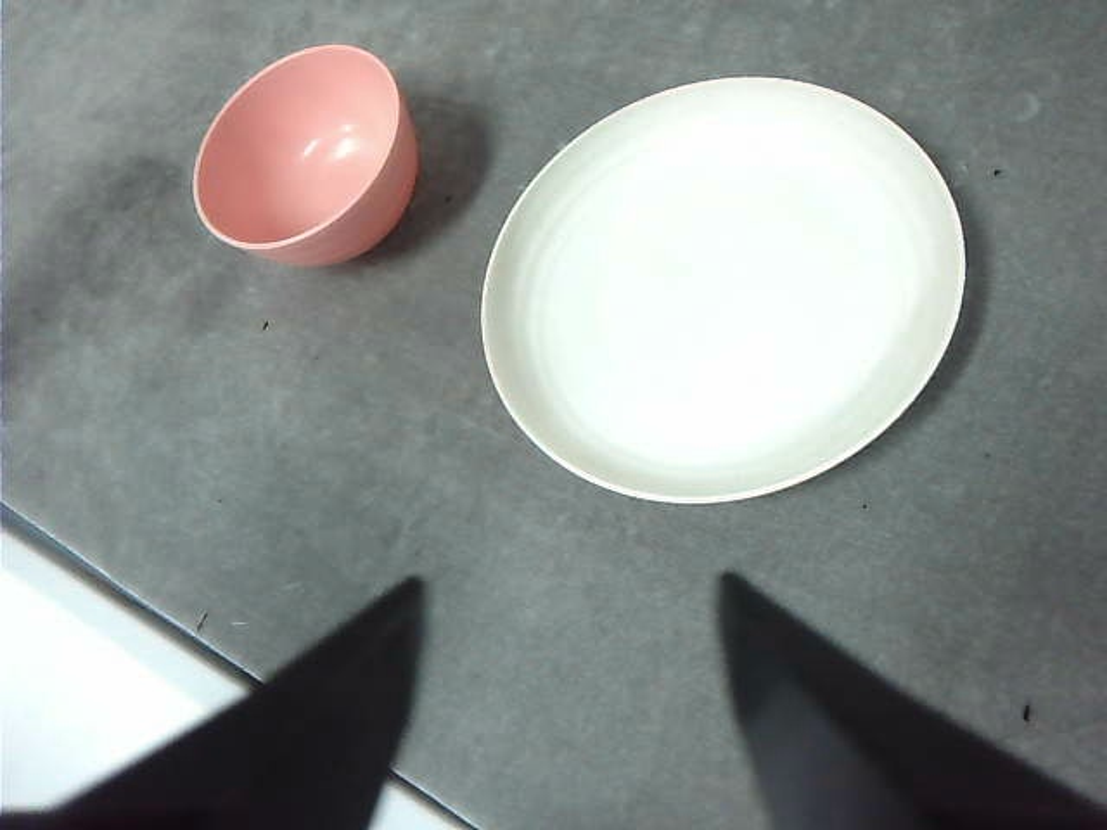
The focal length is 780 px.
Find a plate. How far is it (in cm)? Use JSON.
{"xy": [723, 286], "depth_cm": 34.9}
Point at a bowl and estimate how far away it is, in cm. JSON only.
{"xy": [307, 156], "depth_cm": 44.7}
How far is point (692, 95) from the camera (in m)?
0.369
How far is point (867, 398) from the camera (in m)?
0.303
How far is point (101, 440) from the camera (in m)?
0.440
